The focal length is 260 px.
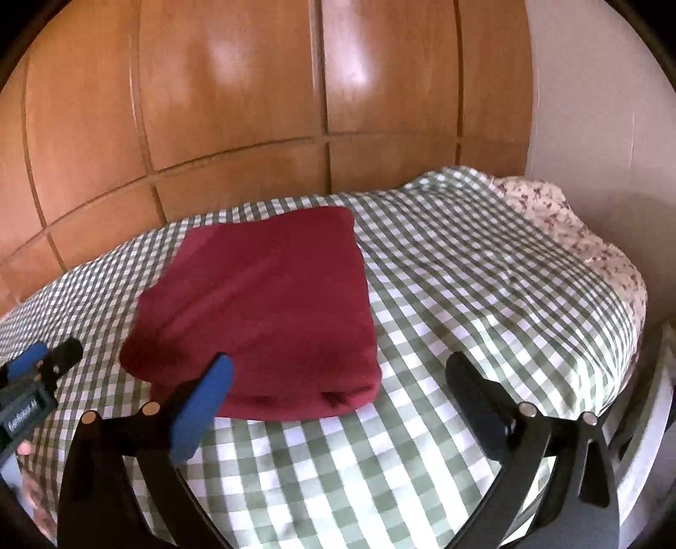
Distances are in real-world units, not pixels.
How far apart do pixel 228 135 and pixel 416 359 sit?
1.735ft

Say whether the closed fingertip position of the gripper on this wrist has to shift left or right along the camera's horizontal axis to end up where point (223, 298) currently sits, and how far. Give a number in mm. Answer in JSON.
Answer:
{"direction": "left", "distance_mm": 94}

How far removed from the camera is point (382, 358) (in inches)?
8.53

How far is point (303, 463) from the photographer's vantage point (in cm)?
14.6

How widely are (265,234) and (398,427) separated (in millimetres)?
222

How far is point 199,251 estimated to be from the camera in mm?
251

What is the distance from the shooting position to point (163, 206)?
480mm

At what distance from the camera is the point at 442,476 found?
0.423 feet

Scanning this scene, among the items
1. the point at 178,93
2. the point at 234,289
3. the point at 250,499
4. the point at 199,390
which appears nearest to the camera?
the point at 199,390

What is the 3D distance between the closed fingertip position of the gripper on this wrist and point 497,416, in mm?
84

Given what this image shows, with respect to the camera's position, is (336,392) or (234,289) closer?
(336,392)

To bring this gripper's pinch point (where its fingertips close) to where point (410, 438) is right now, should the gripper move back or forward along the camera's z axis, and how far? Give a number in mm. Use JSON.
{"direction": "forward", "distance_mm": 27}

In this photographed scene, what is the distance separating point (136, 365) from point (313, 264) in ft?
0.58

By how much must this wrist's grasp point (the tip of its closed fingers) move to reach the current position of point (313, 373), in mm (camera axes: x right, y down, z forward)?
(-16, 23, 33)

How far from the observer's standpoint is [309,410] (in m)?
0.17

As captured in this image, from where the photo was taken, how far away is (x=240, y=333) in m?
0.17

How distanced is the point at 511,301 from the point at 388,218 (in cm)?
25.8

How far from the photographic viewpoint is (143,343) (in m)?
0.16

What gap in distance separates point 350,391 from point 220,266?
16.2cm

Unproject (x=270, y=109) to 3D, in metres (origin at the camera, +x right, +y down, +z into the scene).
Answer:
(-0.136, -0.360, 0.438)

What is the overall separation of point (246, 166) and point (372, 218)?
0.968 ft

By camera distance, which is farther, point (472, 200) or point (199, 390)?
point (472, 200)

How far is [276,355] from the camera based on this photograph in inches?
6.61

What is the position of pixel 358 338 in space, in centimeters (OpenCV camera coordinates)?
(1.6, 3.9, 17.8)

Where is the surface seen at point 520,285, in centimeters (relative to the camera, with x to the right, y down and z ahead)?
(24.5, 0.3, 28.3)

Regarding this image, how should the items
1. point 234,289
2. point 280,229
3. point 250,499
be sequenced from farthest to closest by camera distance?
1. point 280,229
2. point 234,289
3. point 250,499
